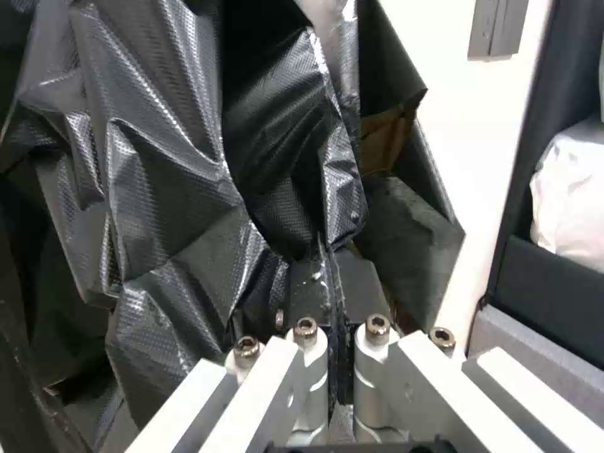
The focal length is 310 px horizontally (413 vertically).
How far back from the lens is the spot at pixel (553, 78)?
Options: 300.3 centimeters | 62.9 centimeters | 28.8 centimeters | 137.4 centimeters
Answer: 62.9 centimeters
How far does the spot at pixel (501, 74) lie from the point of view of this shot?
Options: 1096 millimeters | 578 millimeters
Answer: 578 millimeters
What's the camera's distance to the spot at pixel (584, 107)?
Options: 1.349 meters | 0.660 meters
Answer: 0.660 meters
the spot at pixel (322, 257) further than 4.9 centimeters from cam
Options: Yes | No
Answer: Yes
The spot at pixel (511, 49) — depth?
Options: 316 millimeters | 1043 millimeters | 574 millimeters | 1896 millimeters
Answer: 574 millimeters
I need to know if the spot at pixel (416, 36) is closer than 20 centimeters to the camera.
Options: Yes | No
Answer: No
